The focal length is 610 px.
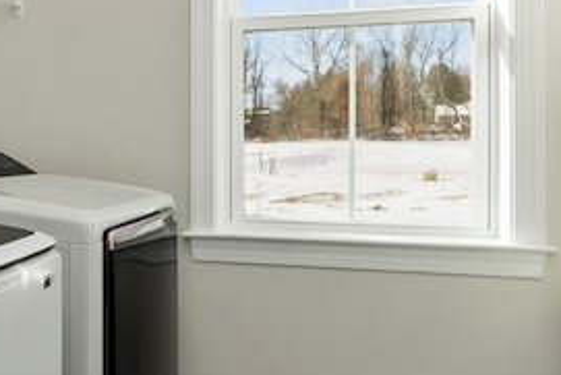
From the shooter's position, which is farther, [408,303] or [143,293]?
[408,303]

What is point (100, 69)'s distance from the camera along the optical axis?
2095 millimetres

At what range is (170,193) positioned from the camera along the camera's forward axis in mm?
2092

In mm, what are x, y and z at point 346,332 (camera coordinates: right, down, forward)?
(197, 470, 2070)

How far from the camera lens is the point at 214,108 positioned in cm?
207

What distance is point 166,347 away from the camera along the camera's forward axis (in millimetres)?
1764

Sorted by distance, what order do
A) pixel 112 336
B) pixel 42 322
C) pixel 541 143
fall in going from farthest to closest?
1. pixel 541 143
2. pixel 112 336
3. pixel 42 322

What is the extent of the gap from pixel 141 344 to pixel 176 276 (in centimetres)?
43

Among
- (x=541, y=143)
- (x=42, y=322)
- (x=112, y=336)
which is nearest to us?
(x=42, y=322)

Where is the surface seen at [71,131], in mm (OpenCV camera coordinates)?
(-768, -204, 2115)

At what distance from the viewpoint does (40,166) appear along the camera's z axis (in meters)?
2.13

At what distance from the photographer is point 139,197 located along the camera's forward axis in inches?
63.9

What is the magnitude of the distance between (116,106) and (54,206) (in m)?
0.87

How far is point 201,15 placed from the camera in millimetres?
2034

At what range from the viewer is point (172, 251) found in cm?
182

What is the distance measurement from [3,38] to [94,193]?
3.16ft

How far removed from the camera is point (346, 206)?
7.18 ft

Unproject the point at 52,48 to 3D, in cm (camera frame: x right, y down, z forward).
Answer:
(-84, -51, 211)

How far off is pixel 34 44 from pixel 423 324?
5.42 feet

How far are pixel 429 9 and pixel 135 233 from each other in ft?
4.14

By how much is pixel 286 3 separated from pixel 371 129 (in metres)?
0.54
